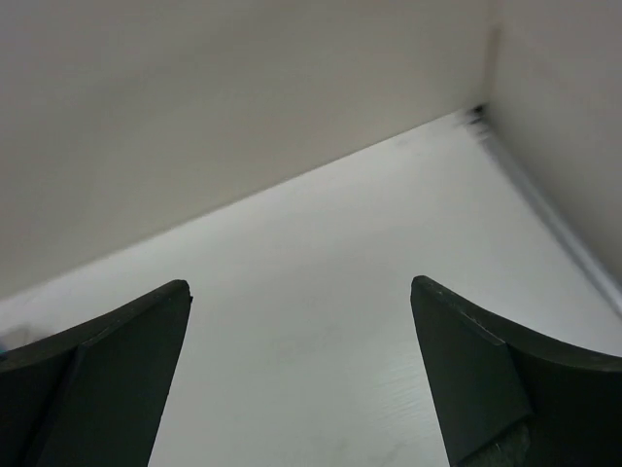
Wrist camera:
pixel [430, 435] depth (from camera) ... 42.9 centimeters
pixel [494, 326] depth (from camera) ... 9.2 centimeters
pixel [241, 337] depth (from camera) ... 56.1 centimeters
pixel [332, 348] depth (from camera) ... 51.3 centimeters
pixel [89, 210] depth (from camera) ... 64.4 centimeters
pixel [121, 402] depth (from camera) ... 9.7 centimeters
